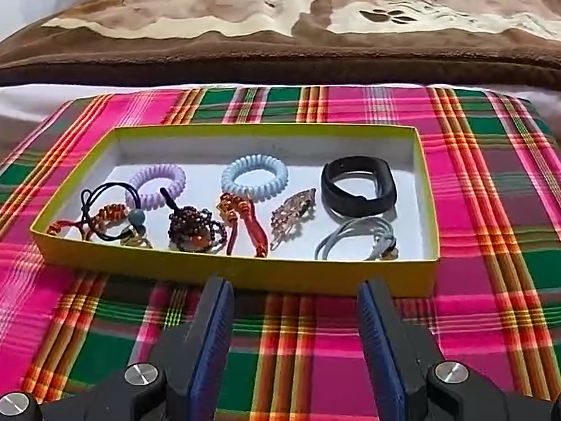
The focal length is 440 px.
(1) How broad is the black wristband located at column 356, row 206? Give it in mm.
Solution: 53 millimetres
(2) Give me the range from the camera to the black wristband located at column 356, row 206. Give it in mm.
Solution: 301 millimetres
